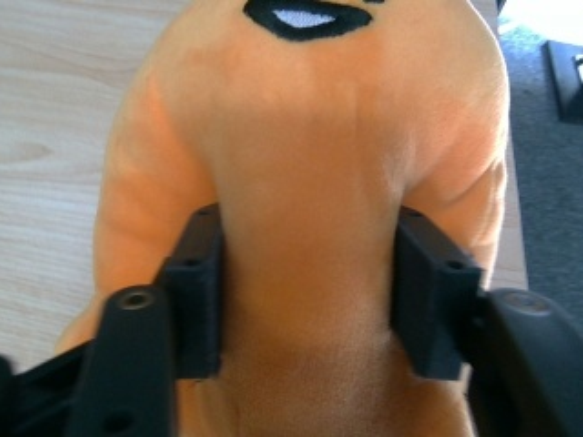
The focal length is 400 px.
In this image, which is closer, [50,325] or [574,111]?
[50,325]

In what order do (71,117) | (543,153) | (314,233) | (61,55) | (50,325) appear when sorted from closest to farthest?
(314,233) → (50,325) → (71,117) → (61,55) → (543,153)

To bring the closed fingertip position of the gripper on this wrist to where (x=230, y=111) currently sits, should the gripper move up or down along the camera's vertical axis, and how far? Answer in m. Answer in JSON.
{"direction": "up", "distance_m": 0.031}

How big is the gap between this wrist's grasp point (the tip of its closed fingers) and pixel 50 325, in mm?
108

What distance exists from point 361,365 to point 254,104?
0.210ft

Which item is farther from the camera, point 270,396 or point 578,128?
point 578,128

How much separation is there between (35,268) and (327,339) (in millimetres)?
135

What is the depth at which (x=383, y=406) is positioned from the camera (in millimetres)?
92

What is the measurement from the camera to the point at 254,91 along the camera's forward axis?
0.300 ft

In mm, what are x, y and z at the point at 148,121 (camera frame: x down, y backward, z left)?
(-25, -98, 36)

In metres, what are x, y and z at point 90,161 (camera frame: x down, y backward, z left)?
(-0.028, -0.184, 0.097)

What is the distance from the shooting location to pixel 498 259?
175mm

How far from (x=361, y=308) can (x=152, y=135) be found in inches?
2.60

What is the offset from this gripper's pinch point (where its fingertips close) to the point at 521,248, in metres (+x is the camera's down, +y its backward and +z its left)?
(0.007, -0.066, -0.099)

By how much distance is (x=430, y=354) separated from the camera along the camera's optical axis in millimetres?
77

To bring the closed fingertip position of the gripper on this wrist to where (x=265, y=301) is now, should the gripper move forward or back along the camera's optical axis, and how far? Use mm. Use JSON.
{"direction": "back", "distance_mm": 25}

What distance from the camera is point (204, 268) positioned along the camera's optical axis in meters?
0.071

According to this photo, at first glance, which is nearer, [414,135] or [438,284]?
[438,284]

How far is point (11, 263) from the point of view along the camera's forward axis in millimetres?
158

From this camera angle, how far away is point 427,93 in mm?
95

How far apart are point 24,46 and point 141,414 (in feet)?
0.825

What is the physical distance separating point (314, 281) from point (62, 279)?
0.122 m

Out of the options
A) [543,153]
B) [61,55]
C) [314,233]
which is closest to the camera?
[314,233]

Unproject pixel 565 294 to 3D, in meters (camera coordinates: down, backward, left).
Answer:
(0.155, -0.847, -0.561)

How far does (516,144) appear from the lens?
1.019 m

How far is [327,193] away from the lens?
89 mm

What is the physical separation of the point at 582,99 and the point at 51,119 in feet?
4.176
